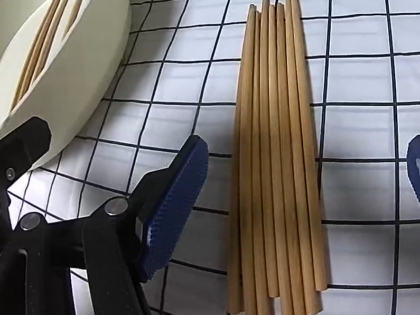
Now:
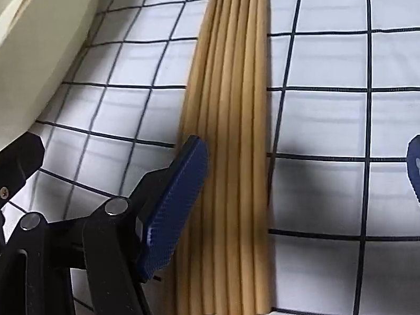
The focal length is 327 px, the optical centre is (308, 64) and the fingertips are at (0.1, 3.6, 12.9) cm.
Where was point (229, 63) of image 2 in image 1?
[273, 82]
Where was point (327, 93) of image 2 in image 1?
[360, 107]
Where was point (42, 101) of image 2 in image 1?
[84, 117]
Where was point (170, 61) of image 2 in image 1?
[214, 80]
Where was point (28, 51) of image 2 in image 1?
[74, 69]
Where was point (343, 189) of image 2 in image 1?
[379, 184]
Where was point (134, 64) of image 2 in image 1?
[178, 82]
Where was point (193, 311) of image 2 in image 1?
[258, 296]
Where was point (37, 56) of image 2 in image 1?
[82, 74]
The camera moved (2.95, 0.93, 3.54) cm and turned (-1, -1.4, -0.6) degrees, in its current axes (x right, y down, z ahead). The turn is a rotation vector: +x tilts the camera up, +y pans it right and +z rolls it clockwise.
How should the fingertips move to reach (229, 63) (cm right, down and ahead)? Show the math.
Match in image 1: (273, 82)
Lens distortion: small
Corrected for the turn = (273, 82) rotated by (1, 1.4, 0.6) degrees = (281, 76)
Disparity in x = 281 - 229 = 52 px
Pixels from centre = 281 - 308 = -27 px
Depth = (focal length · move right - pixels from centre · move ahead) / disparity = (327 · 2.95 - (-27) · 3.54) / 52 = (964.65 - (-95.58)) / 52 = 1060.23 / 52 = 20.4 cm
Right of the camera = (x - centre x) · depth / focal length = (229 - 308) · 20.4 / 327 = -4.9 cm
Down from the camera = (y - centre y) · depth / focal length = (63 - 64) · 20.4 / 327 = -0.1 cm
Offset = (right, down, depth) - fingertips = (-4.9, -0.1, 20.4) - (0.1, 3.6, 12.9) = (-5.0, -3.7, 7.5) cm
Would closing now pinch that exact spot? no
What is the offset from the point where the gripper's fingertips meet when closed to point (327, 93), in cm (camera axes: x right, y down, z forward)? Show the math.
Match in image 1: (360, 107)
Lens distortion: small
Corrected for the turn = (360, 107) rotated by (1, 1.4, 0.6) degrees = (368, 102)
Disparity in x = 368 - 327 = 41 px
Pixels from centre = 368 - 308 = 60 px
Depth = (focal length · move right - pixels from centre · move ahead) / disparity = (327 · 2.95 - 60 · 3.54) / 41 = (964.65 - 212.4) / 41 = 752.25 / 41 = 18.3 cm
Right of the camera = (x - centre x) · depth / focal length = (327 - 308) · 18.3 / 327 = 1.1 cm
Down from the camera = (y - centre y) · depth / focal length = (93 - 64) · 18.3 / 327 = 1.6 cm
Offset = (right, down, depth) - fingertips = (1.1, 1.6, 18.3) - (0.1, 3.6, 12.9) = (1.0, -2.0, 5.4) cm
Would closing now pinch that exact spot? no
